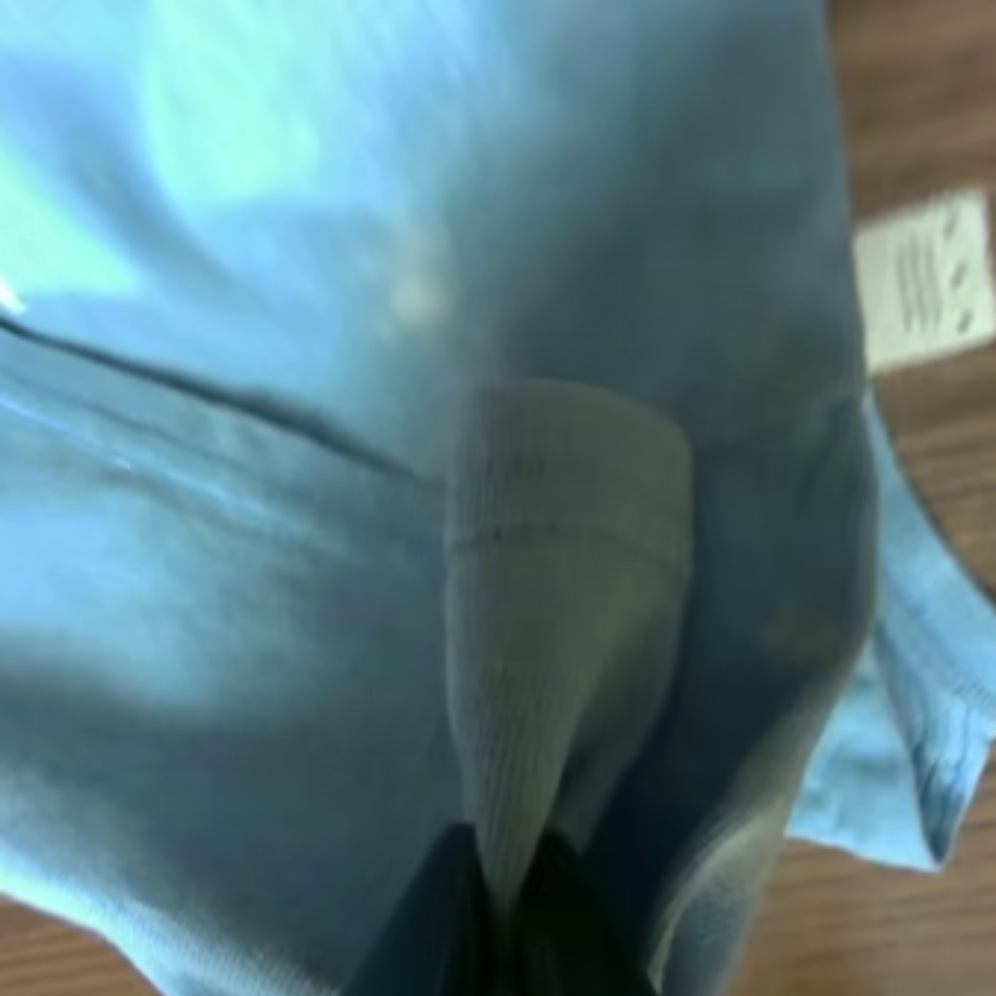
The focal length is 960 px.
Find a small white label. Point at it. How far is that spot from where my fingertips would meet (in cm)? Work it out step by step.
Where the fingertips would meet: pixel (497, 880), depth ≈ 9.5 cm
Small white label: pixel (926, 264), depth ≈ 15.9 cm
Ahead = object depth - fingertip depth = 15.9 - 9.5 = 6.4 cm
Right of the fingertips ≈ 7.1 cm
Down from the fingertips ≈ -7.9 cm
Distance = √(ahead² + right² + down²) = √(6.4² + 7.1² + (-7.9)²) = 12.4 cm
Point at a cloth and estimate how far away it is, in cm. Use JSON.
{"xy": [51, 323], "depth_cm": 17.4}
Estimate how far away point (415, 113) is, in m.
0.147
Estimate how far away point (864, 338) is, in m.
0.164
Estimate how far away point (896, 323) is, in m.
0.165
